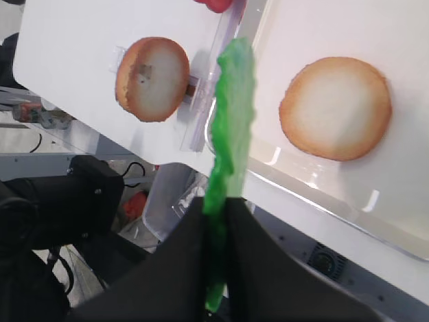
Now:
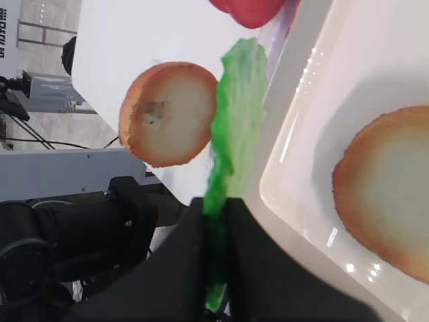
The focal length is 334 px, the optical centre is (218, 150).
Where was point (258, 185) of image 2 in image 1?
hidden
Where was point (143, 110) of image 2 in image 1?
[138, 70]
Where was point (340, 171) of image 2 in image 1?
[284, 105]
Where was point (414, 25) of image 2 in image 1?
[320, 11]
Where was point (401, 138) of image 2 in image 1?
[319, 77]
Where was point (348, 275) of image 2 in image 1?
[291, 178]
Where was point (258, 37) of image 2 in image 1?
[215, 23]
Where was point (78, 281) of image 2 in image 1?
[47, 250]
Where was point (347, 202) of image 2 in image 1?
[290, 124]
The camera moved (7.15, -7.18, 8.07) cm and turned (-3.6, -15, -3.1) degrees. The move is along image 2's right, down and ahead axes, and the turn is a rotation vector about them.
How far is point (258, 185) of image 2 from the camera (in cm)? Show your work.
Match in image 1: hidden, so can't triangulate
Depth by eye ≈ 28.8 cm
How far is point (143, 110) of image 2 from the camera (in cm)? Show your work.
Match in image 1: (138, 70)
Lens distortion: small
Corrected for the turn = (138, 70) rotated by (3.6, 15, 3.1) degrees = (231, 48)
Parallax in x = 231 - 143 = 88 px
Pixels from centre = 231 - 218 = 13 px
Depth = (focal length · move right - pixels from centre · move ahead) / parallax = (334 · 7.15 - 13 · 8.07) / 88 = (2388.1 - 104.91) / 88 = 2283.19 / 88 = 25.9 cm
